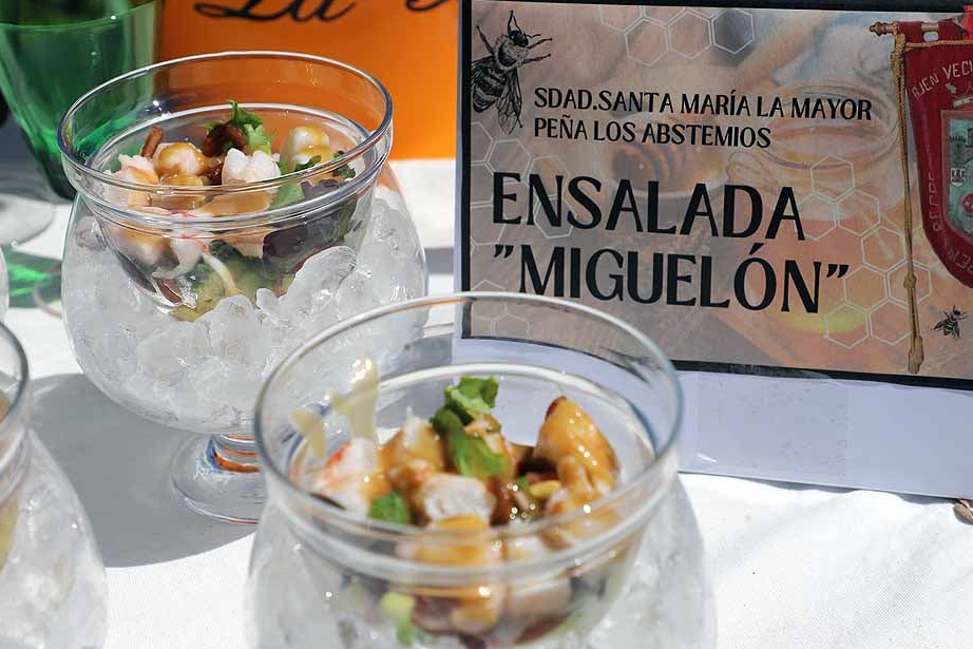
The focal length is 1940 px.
distance camera to the printed sign card seen at (822,217)	0.629 m
point-to-point distance the printed sign card seen at (822,217)–the spot at pixel (754,3)	0.073 m
distance from camera to the stemmed glass bowl seen at (226,250)	0.609 m
real distance the stemmed glass bowl seen at (226,250) to the green drinking glass seen at (61,37)	0.160 m
sensor-to-green drinking glass seen at (61,37) distance	0.720 m
